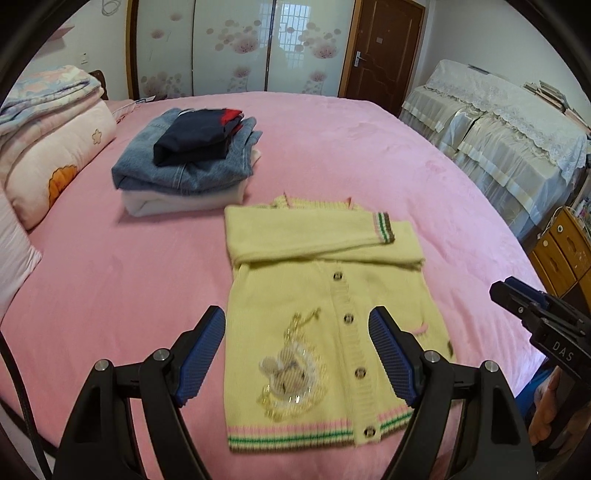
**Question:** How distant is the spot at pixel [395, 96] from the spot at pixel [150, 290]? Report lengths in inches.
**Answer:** ~128.3in

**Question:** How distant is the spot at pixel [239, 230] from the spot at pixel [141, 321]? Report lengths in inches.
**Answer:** ~8.0in

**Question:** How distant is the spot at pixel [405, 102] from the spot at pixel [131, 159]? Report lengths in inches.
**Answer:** ~86.0in

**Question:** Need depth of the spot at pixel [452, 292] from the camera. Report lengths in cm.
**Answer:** ~32.3cm

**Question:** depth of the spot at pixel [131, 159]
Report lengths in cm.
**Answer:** ~29.5cm

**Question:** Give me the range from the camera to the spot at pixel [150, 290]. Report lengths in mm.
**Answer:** ~275mm

